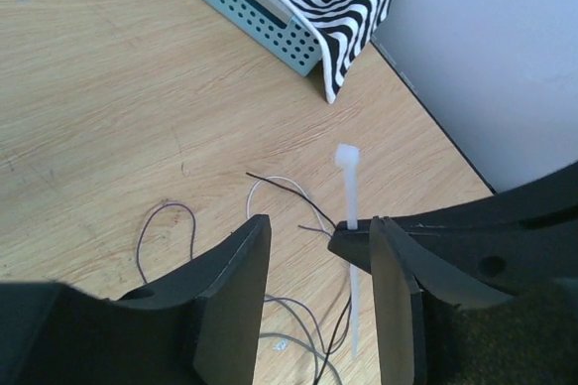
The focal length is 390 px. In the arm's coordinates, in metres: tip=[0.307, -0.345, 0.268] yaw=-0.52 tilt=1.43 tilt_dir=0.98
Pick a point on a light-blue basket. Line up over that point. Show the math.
Light-blue basket: pixel (241, 1)
Going straight down, the gripper lands at: (181, 330)
Offset right in the picture ≈ -0.004 m
Offset up in the picture ≈ 0.389 m
Picture right, in the arm's axes = (cos(yaw), sin(yaw)) = (cos(-0.52), sin(-0.52)) = (0.868, -0.497)
Picture up, in the arm's axes = (-sin(yaw), cos(yaw)) = (0.497, 0.868)
Move = offset right · picture right + offset up · picture up = -0.004 · (0.868, -0.497) + 0.389 · (0.497, 0.868) = (0.190, 0.340) m
New position = tip + move = (0.307, -0.345) + (0.190, 0.340) = (0.497, -0.005) m
Length of the move = √(0.190² + 0.340²) = 0.389 m
Lined up before moving (within 0.02 m)? 0.389 ≥ 0.02, so no
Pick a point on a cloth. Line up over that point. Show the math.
Cloth: pixel (342, 19)
Going straight down, the gripper lands at: (181, 330)
Offset right in the picture ≈ 0.125 m
Offset up in the picture ≈ 0.390 m
Picture right, in the arm's axes = (cos(yaw), sin(yaw)) = (cos(-0.52), sin(-0.52)) = (0.868, -0.497)
Picture up, in the arm's axes = (-sin(yaw), cos(yaw)) = (0.497, 0.868)
Move = offset right · picture right + offset up · picture up = 0.125 · (0.868, -0.497) + 0.390 · (0.497, 0.868) = (0.302, 0.276) m
New position = tip + move = (0.307, -0.345) + (0.302, 0.276) = (0.609, -0.069) m
Length of the move = √(0.302² + 0.276²) = 0.409 m
Lined up before moving (within 0.02 m)? 0.409 ≥ 0.02, so no
